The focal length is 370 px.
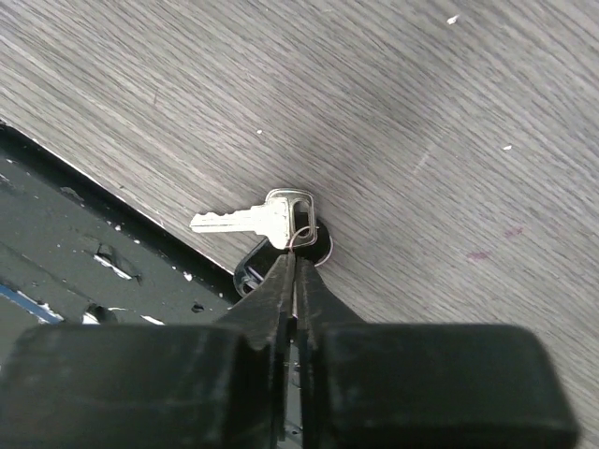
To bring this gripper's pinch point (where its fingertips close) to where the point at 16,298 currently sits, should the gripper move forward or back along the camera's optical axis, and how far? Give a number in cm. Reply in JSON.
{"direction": "forward", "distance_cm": 2.0}

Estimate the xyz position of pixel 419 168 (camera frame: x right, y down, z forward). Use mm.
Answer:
(45, -21, 138)

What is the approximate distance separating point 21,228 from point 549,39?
0.725 feet

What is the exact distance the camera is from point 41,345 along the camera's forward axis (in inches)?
1.30

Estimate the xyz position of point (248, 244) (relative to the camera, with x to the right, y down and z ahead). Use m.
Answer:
(-0.022, 0.009, 0.153)

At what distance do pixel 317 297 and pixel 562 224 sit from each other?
106 millimetres

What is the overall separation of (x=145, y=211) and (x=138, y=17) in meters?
0.074

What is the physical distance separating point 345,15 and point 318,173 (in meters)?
0.056

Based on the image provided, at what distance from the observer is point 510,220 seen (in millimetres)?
141

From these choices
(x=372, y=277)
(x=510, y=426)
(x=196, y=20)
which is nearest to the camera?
(x=510, y=426)

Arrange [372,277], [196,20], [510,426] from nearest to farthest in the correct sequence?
[510,426]
[196,20]
[372,277]

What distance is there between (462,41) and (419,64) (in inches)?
0.62

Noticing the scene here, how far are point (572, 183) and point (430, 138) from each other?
5.5 centimetres

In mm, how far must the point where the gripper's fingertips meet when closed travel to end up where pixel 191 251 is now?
47

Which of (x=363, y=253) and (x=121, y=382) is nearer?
(x=121, y=382)

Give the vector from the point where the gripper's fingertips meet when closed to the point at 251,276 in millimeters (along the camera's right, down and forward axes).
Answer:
(-18, 4, 3)

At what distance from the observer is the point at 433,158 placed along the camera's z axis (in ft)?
0.449

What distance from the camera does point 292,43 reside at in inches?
5.12

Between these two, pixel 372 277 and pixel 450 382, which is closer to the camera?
pixel 450 382

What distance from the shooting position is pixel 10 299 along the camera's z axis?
0.556ft

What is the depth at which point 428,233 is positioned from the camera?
14.5 cm

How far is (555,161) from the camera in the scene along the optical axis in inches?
5.23

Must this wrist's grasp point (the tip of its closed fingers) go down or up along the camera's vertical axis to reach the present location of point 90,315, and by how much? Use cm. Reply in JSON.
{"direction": "down", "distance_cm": 2.5}

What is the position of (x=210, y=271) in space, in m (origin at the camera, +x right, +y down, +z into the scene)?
(-0.040, 0.021, 0.161)

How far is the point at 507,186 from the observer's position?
13.7 cm

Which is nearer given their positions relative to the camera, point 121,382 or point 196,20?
point 121,382

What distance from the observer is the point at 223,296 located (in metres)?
0.162
